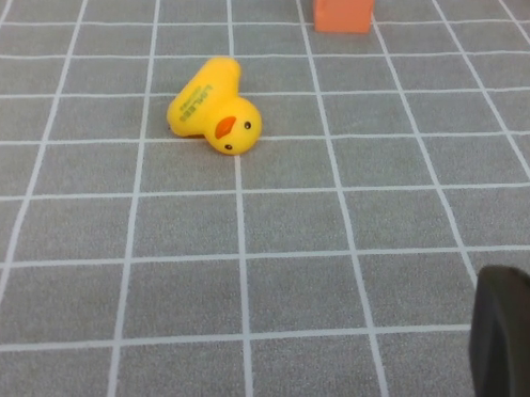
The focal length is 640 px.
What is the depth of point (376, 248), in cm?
29.0
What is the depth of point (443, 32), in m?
0.44
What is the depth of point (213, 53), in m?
0.41
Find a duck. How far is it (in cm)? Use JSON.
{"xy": [215, 111], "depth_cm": 31.6}
